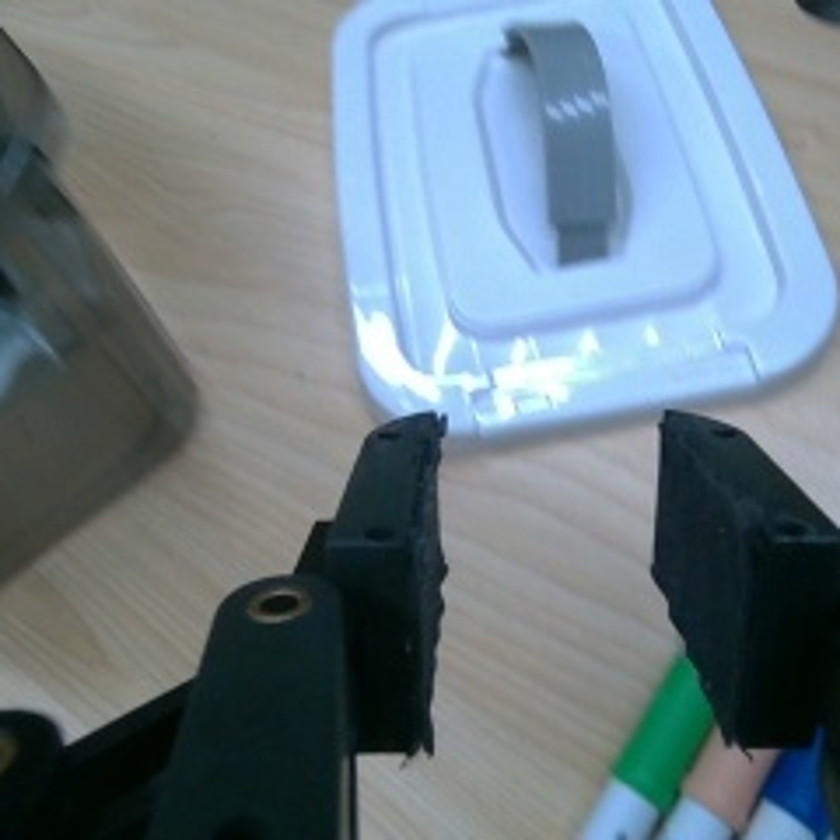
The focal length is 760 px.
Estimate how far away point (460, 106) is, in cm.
31.9
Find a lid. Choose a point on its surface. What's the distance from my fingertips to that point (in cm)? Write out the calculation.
Where the fingertips would meet: at (545, 464), depth ≈ 11.2 cm
Lid: at (593, 278), depth ≈ 27.0 cm
Forward = object depth − fingertip depth = 27.0 − 11.2 = 15.8 cm
Right of the fingertips ≈ 2.9 cm
Down from the fingertips ≈ -5.7 cm
Total distance = √(forward² + right² + down²) = √(15.8² + 2.9² + (-5.7)²) = 17.0 cm
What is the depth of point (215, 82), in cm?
35.8
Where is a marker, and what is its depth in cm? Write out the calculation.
Position in the image: (638, 796)
Opposite edges: (629, 745), (682, 773)
Size in the image = √((682 − 629)² + (773 − 745)²) = 60 px
True size ≈ 1.5 cm
Distance = focal length × true size / size in the image = 760 × 1.5 / 60 = 19.0 cm
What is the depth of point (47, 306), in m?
0.176
